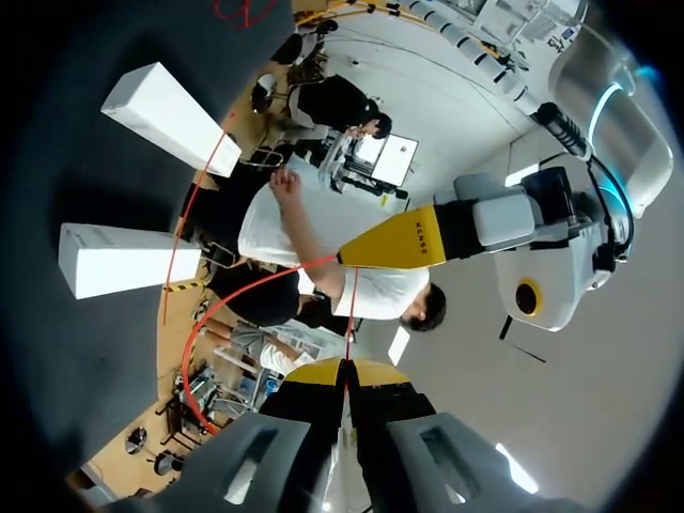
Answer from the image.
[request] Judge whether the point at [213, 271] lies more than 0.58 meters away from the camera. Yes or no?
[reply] Yes
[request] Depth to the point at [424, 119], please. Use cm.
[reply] 257.6 centimeters.
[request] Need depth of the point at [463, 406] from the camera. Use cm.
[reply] The depth is 152.4 centimeters.
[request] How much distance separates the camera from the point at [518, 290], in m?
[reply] The point at [518, 290] sits about 0.129 meters away.
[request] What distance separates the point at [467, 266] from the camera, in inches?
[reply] It's 100.1 inches away.
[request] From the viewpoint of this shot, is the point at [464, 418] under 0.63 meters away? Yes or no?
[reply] No
